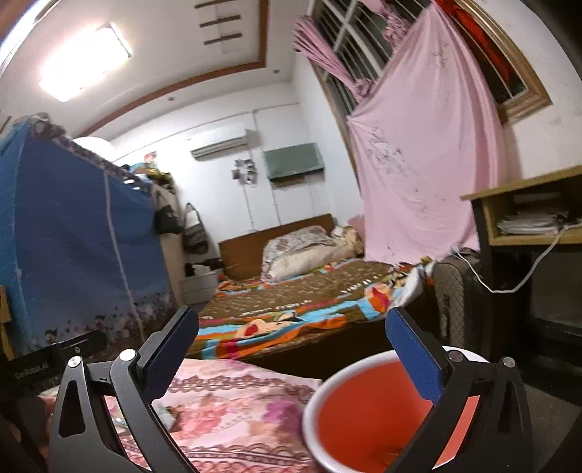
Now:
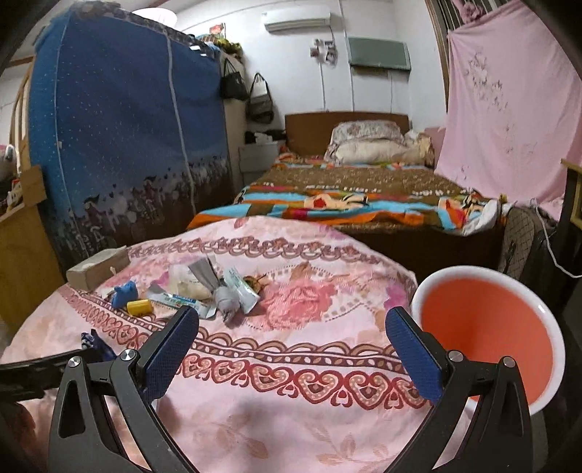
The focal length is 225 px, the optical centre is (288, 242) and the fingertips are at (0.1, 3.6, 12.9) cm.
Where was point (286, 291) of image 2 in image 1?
[195, 415]
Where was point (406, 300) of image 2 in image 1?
[285, 411]
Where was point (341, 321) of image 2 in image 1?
[225, 432]
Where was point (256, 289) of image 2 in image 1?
[174, 414]
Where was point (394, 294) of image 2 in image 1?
[273, 408]
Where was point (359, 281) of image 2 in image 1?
[244, 402]
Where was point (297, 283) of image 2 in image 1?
[203, 408]
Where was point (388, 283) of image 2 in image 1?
[271, 399]
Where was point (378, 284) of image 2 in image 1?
[260, 402]
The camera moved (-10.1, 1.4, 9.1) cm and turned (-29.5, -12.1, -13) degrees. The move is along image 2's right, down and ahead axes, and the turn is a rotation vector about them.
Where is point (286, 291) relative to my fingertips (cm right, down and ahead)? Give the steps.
Match in image 1: (195, 415)
Lens distortion: too large to triangulate
Depth ≈ 23.1 cm
Right of the camera = (x − centre x) × depth / focal length = (286 − 288) × 23.1 / 225 = -0.2 cm
Down from the camera = (y − centre y) × depth / focal length = (291 − 242) × 23.1 / 225 = 5.0 cm
From the fingertips = (right, down, depth) − fingertips = (-0.2, 5.0, 23.1) − (0.1, 3.6, 12.9) = (-0.3, 1.4, 10.2) cm
Between the fingers? no
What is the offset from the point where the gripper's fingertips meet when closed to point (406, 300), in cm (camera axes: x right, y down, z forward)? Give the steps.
Match in image 1: (285, 411)
Lens distortion: too large to triangulate
Depth ≈ 20.2 cm
Right of the camera ≈ 12.1 cm
Down from the camera ≈ 5.9 cm
From the fingertips = (right, down, depth) − fingertips = (12.1, 5.9, 20.2) − (0.1, 3.6, 12.9) = (12.0, 2.3, 7.3) cm
Between the fingers? no
